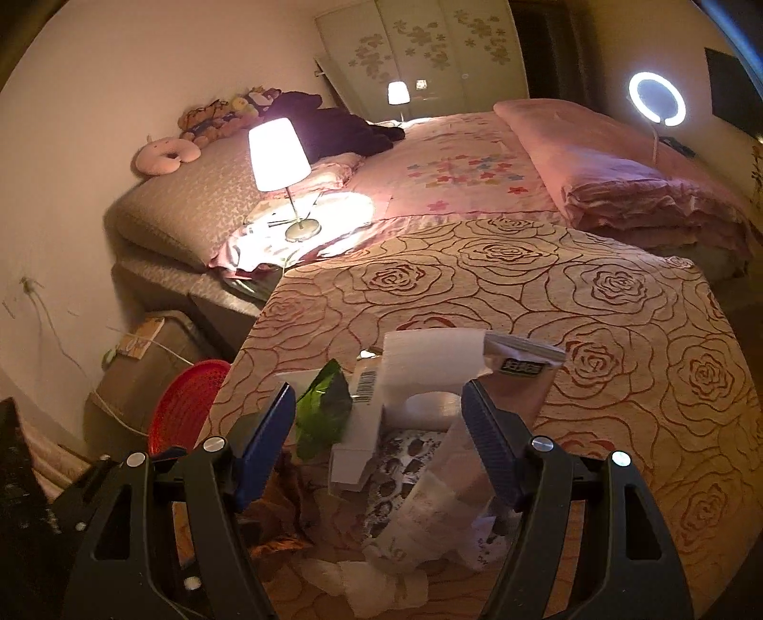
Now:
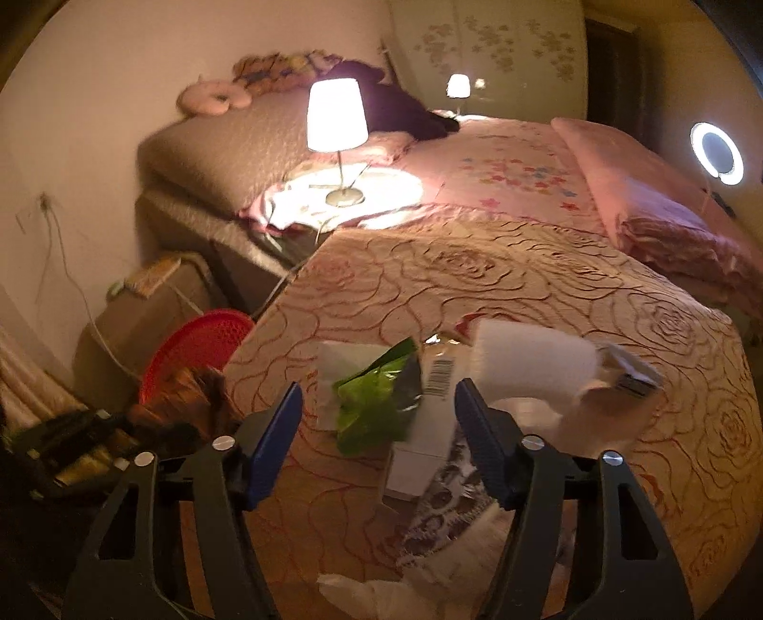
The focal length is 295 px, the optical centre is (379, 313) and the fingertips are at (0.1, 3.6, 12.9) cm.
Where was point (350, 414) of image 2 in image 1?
[299, 428]
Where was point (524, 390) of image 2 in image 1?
[421, 387]
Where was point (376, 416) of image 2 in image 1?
[315, 426]
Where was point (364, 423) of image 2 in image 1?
[307, 433]
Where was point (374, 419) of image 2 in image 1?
[313, 429]
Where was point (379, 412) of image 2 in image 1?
[316, 423]
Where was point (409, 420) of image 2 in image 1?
[341, 425]
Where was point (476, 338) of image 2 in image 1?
[384, 350]
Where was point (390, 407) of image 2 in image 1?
[324, 417]
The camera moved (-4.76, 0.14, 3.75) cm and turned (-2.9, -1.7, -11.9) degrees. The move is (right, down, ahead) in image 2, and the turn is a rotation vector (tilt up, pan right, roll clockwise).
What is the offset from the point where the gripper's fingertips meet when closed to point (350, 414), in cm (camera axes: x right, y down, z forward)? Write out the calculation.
Same point in image 1: (299, 428)
Lens distortion: too large to triangulate
Depth ≈ 15.3 cm
Right of the camera ≈ -1.5 cm
Down from the camera ≈ 5.5 cm
Offset = (right, down, depth) − fingertips = (-1.5, 5.5, 15.3) − (0.1, 3.6, 12.9) = (-1.6, 1.9, 2.4) cm
Between the fingers? no
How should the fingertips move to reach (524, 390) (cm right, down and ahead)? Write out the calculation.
Same point in image 1: (421, 387)
Lens distortion: too large to triangulate
Depth ≈ 12.8 cm
Right of the camera ≈ 7.1 cm
Down from the camera ≈ 3.7 cm
Offset = (right, down, depth) − fingertips = (7.1, 3.7, 12.8) − (0.1, 3.6, 12.9) = (7.0, 0.1, -0.1) cm
Between the fingers? no
